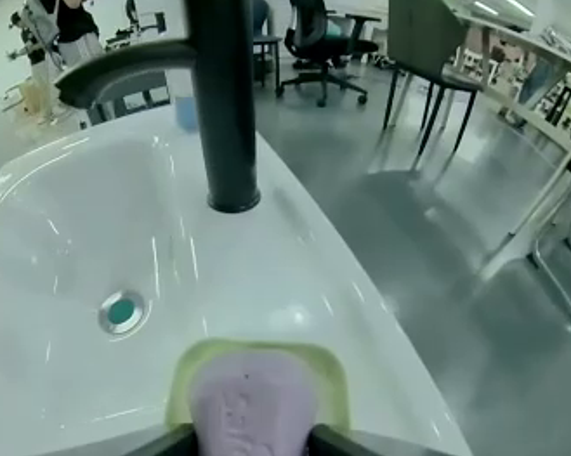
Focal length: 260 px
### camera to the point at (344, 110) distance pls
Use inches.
Around 75.0 inches.

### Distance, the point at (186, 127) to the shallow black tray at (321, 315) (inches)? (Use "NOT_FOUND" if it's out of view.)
NOT_FOUND

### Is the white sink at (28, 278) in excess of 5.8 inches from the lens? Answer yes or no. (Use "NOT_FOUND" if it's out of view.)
Yes.

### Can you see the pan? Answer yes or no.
No.

